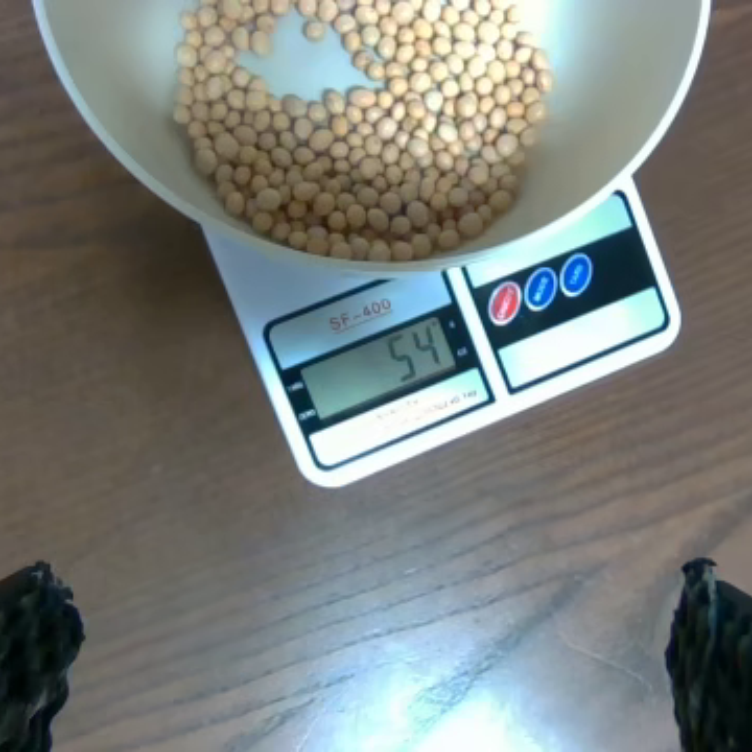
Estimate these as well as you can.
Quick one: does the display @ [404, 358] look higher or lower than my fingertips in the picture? Higher.
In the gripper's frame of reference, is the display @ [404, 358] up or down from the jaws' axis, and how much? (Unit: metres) Down by 0.029 m.
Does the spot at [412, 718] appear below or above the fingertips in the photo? Below.
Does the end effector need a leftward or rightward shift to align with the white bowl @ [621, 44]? Right.
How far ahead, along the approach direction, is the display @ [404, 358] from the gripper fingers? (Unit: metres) Approximately 0.151 m.
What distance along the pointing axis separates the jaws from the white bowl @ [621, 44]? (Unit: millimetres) Approximately 177 mm.
